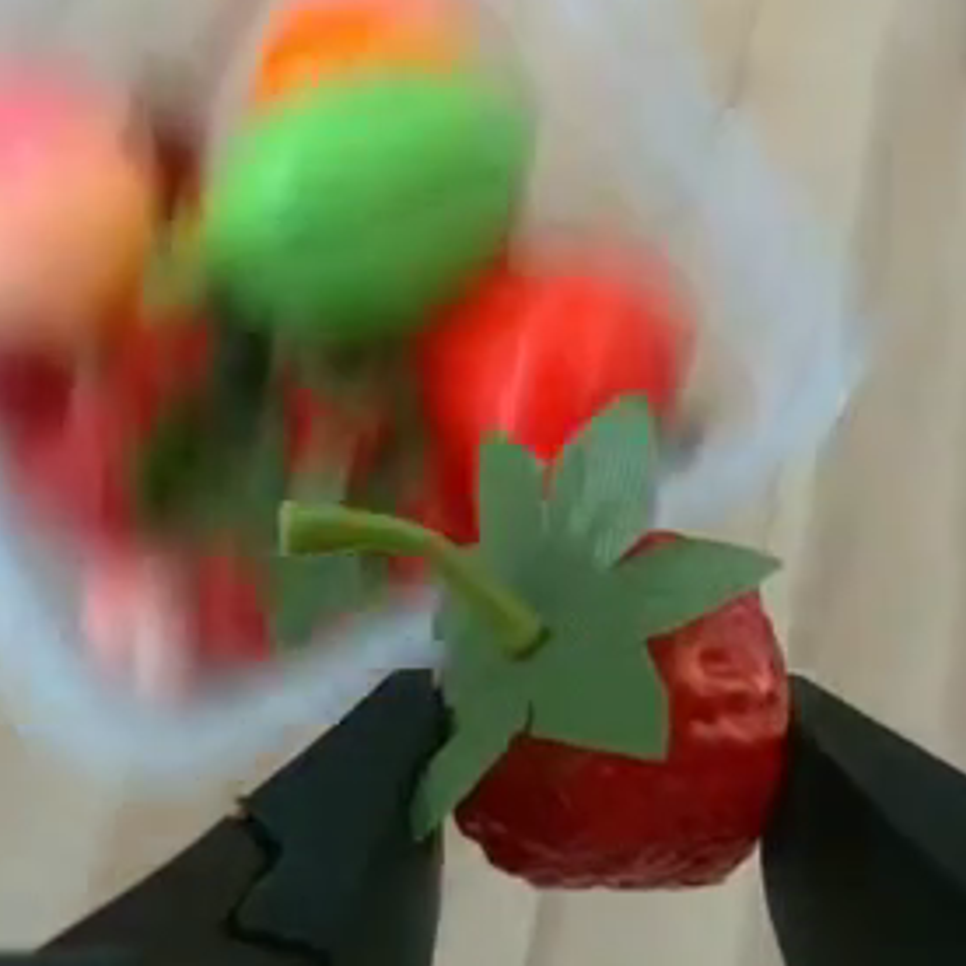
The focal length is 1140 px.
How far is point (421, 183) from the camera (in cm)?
21.2
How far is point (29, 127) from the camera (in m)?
0.204
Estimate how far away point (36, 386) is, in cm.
21.9
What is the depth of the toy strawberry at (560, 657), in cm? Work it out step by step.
Real span ~ 3.9 cm
Edges: (492, 438), (631, 886)
Apparent span = sqrt((631 - 492)**2 + (886 - 438)**2) = 469 px
Depth = focal length * real span / apparent span = 1140 * 3.9 / 469 = 9.5 cm
